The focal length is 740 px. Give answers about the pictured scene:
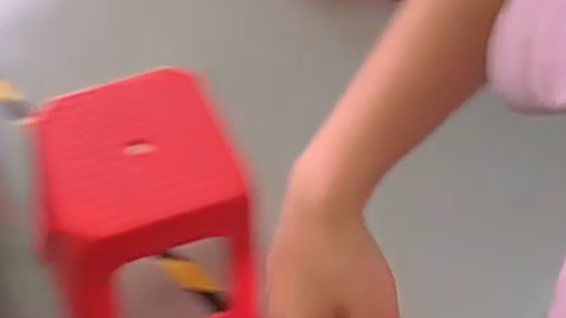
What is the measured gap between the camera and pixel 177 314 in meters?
1.283

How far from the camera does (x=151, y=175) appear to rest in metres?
0.995

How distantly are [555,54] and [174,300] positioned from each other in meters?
1.089

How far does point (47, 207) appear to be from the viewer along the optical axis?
0.950 m

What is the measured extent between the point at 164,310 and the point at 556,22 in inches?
42.66

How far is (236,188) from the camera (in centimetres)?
98.2

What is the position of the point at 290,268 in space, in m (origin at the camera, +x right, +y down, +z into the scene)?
(0.003, 0.057, 0.387)

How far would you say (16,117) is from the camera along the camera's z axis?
4.876 feet

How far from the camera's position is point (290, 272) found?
0.387 m

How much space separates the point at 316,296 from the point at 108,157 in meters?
0.671

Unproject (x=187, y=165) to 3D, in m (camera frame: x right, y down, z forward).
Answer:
(-0.131, 0.009, 1.011)

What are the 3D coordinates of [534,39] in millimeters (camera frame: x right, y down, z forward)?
(88, -42, 293)

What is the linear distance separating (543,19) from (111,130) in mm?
790

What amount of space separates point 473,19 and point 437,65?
0.026m

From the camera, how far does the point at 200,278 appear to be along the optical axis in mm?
1327

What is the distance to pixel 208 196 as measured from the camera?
97.5 centimetres

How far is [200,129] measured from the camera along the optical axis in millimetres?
1053
